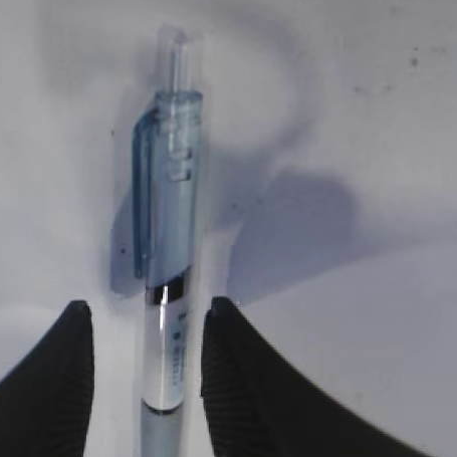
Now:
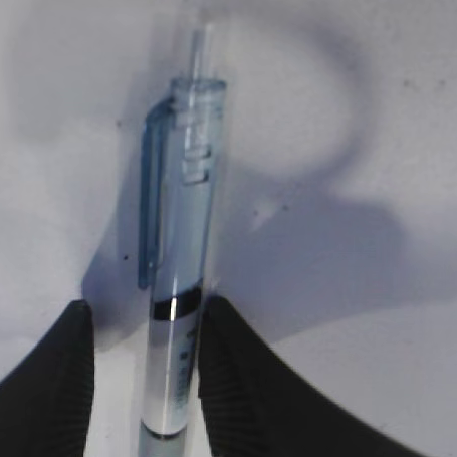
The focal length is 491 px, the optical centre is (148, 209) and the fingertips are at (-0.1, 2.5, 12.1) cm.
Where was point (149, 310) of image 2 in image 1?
[145, 296]
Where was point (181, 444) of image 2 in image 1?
[179, 419]
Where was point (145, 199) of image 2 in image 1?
[137, 197]
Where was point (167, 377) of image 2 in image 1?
[163, 356]
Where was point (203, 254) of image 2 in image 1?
[190, 244]
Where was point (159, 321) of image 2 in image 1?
[153, 306]
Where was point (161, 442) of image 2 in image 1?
[160, 417]
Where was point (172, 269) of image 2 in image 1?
[163, 257]
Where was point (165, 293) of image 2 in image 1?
[158, 279]
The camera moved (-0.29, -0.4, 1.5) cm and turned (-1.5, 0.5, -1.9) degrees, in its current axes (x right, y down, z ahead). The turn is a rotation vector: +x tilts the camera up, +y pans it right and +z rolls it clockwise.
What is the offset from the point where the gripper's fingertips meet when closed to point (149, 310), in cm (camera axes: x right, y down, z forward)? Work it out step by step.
Same point in image 1: (145, 296)
Lens distortion: small
Corrected for the turn = (145, 296) rotated by (1.5, -0.5, 1.9) degrees = (138, 283)
Parallax in y = 283 - 310 = -27 px
Pixels from centre = 283 - 209 = 74 px
Depth = (focal length * move down - pixels from centre * move ahead) / parallax = (491 * (-0.4) - 74 * 1.5) / (-27) = (-196.4 - 111) / (-27) = -307.4 / (-27) = 11.4 cm
Right of the camera = (x - centre x) * depth / focal length = (149 - 148) * 11.4 / 491 = 0.0 cm
Down from the camera = (y - centre y) * depth / focal length = (310 - 209) * 11.4 / 491 = 2.3 cm
From the fingertips = (right, down, depth) - fingertips = (0.0, 2.3, 11.4) - (-0.1, 2.5, 12.1) = (0.1, -0.2, -0.7) cm
If I closed now, would that point be between the fingertips? yes
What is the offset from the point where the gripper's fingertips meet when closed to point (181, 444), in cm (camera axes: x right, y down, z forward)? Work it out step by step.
Same point in image 1: (179, 419)
Lens distortion: small
Corrected for the turn = (179, 419) rotated by (1.5, -0.5, 1.9) degrees = (168, 405)
Parallax in y = 405 - 444 = -39 px
Pixels from centre = 405 - 209 = 196 px
Depth = (focal length * move down - pixels from centre * move ahead) / parallax = (491 * (-0.4) - 196 * 1.5) / (-39) = (-196.4 - 294) / (-39) = -490.4 / (-39) = 12.6 cm
Right of the camera = (x - centre x) * depth / focal length = (181 - 148) * 12.6 / 491 = 0.8 cm
Down from the camera = (y - centre y) * depth / focal length = (444 - 209) * 12.6 / 491 = 6.0 cm
From the fingertips = (right, down, depth) - fingertips = (0.8, 6.0, 12.6) - (-0.1, 2.5, 12.1) = (0.9, 3.5, 0.5) cm
If I closed now, would that point be between the fingertips? no
